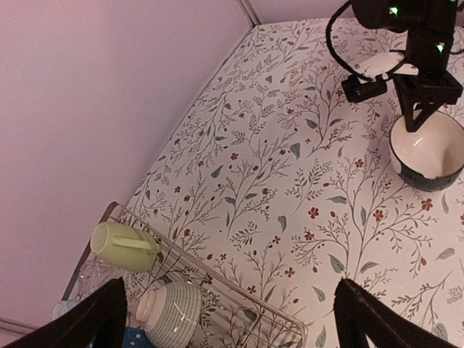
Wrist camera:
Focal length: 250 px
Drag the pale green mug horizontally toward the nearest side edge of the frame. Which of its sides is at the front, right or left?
Left.
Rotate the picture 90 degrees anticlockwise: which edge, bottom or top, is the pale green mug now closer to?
Bottom.
